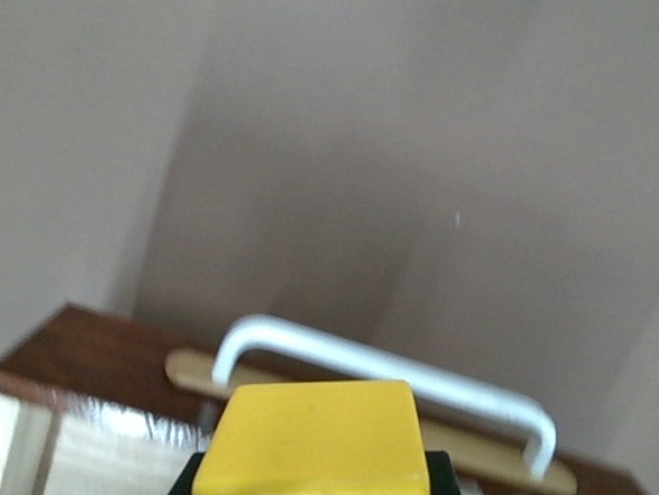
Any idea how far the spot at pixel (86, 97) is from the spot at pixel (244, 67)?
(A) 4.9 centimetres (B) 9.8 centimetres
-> B
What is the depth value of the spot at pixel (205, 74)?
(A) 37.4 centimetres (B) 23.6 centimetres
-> A
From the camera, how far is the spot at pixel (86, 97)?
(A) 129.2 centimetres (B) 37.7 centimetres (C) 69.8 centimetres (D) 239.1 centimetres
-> B
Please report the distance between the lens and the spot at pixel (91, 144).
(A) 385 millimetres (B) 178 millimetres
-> A
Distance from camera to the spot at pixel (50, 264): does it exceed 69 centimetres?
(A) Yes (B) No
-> B
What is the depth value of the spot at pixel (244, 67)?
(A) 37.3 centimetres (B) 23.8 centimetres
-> A
